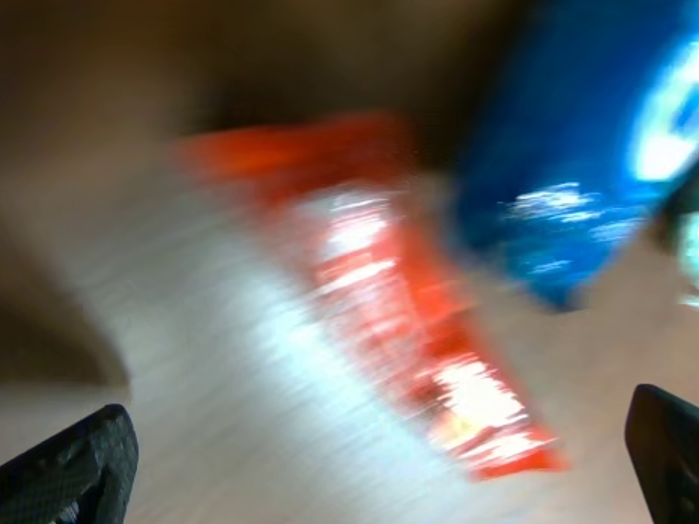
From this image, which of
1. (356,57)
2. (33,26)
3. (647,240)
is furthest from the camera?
(647,240)

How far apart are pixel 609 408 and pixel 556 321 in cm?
7.3

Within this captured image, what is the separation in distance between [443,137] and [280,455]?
3.74 inches

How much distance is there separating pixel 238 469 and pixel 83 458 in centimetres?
5.9

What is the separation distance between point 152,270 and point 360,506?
4.30 inches

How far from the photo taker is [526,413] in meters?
0.178

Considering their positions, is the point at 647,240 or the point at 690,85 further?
the point at 647,240

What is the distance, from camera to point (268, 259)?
0.108 meters

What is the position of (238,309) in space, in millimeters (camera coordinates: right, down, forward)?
(-25, 11, 110)

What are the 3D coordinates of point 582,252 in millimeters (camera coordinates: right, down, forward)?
(53, -2, 110)

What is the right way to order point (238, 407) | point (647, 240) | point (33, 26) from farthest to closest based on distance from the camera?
point (647, 240) → point (238, 407) → point (33, 26)

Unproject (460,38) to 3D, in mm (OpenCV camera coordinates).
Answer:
(24, -48, 103)

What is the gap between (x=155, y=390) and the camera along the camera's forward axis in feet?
0.365

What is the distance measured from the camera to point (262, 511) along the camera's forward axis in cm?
14.3

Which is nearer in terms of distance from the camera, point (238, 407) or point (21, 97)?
point (21, 97)

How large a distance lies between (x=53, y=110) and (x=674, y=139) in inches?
4.58

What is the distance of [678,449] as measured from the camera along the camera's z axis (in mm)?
75

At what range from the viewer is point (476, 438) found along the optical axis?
17.1 cm

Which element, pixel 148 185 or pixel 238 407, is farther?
pixel 238 407

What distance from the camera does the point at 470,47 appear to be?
0.105 m

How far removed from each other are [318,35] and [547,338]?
0.404 ft

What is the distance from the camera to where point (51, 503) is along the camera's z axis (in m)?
0.072

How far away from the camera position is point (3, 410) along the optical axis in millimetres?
100
